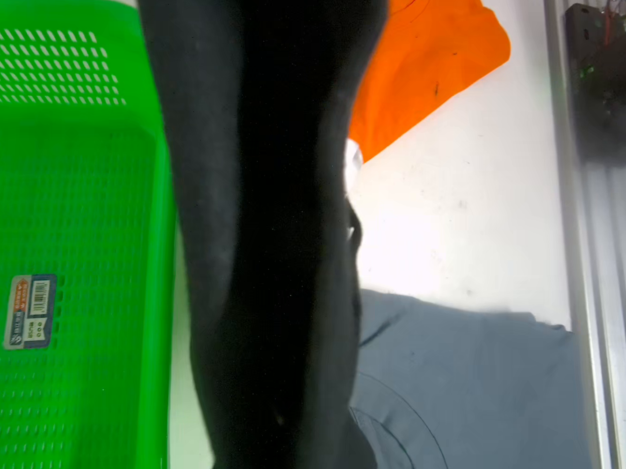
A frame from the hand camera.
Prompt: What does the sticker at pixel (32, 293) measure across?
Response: 3.6 centimeters

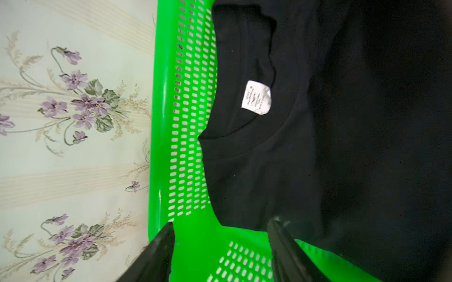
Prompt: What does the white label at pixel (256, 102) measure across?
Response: 3.1 centimeters

